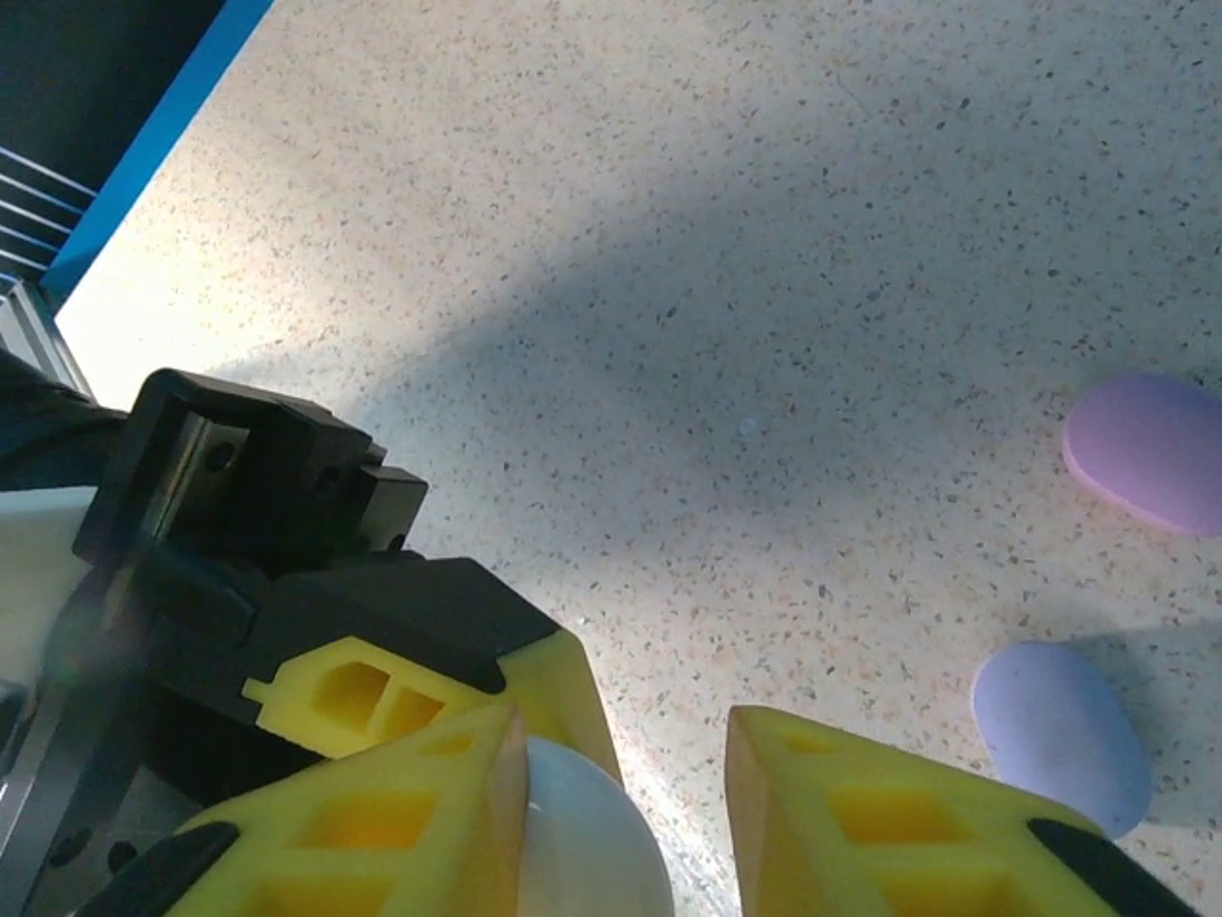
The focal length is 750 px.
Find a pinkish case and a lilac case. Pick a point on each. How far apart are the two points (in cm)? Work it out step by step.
Pinkish case: at (1156, 449), depth ≈ 22.6 cm
Lilac case: at (1060, 736), depth ≈ 22.3 cm
Gap in the image plane ≈ 9.2 cm
Depth gap = 22.6 − 22.3 = 0.3 cm
Distance = √(gap in the image plane² + depth gap²) = √(9.2² + 0.3²) = 9.2 cm
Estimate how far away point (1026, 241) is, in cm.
27.6
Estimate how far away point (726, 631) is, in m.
0.298
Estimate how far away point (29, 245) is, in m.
0.568
